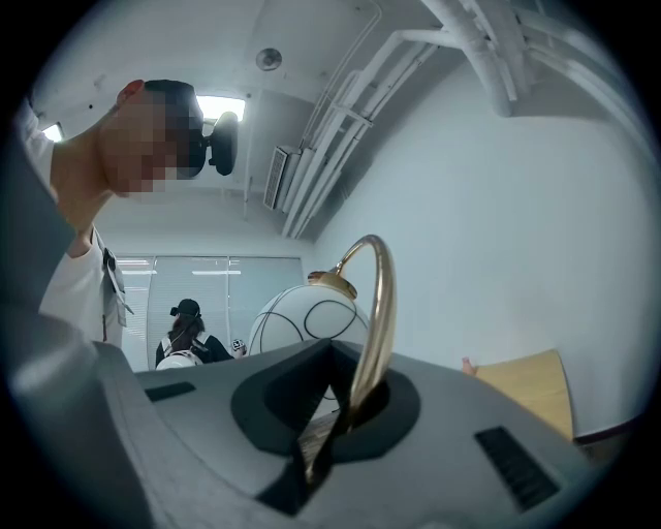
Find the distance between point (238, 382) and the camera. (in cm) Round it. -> 5 cm.
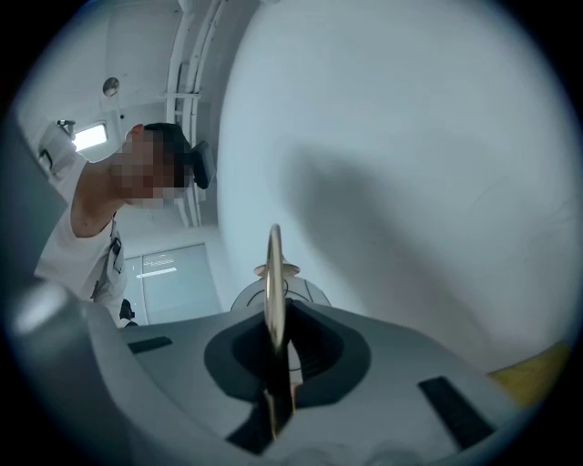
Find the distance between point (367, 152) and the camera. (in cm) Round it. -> 17 cm.
